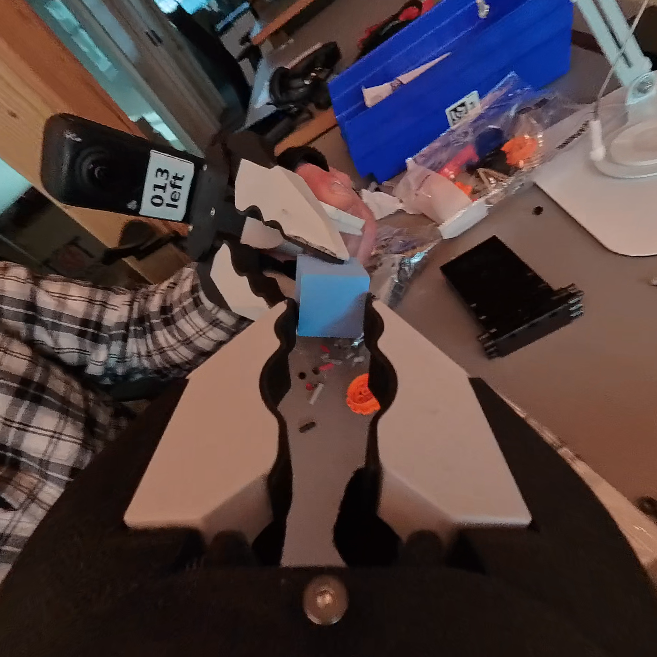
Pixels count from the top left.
Quick one: depth of the parts bag at pixel 464,162? (Unit: cm) Maybe 45.0 cm.
What is the direct line distance between the black plate at pixel 513,292 and the plaid sleeve at pixel 3,351? (Unit: cm) Around 47.8 cm.
the blue cube at pixel 330,302 vs the plaid sleeve at pixel 3,351, which is further away The plaid sleeve lies farther out.
Say how far the blue cube at pixel 330,302 is from the parts bag at pixel 464,162. (Unit: cm) ~39.7 cm
So how far is pixel 649,597 from pixel 444,596? (Unit: cm) About 3.1 cm.
